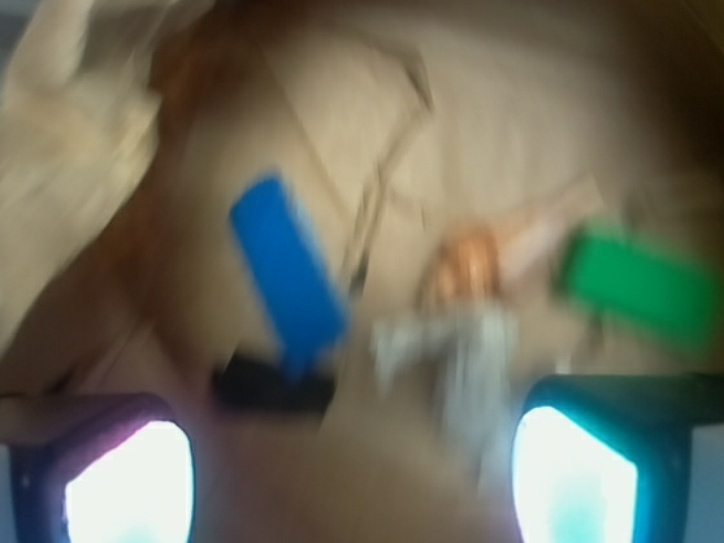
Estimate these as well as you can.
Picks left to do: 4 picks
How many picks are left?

There are 4 picks left.

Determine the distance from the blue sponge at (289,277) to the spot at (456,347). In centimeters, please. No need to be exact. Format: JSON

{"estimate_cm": 8}

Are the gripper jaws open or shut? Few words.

Open, wide apart

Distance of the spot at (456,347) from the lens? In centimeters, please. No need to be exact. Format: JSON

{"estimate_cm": 19}

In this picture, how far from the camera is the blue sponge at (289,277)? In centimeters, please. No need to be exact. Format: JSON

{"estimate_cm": 19}

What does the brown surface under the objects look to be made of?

It looks like cardboard.

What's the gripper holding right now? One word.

Nothing

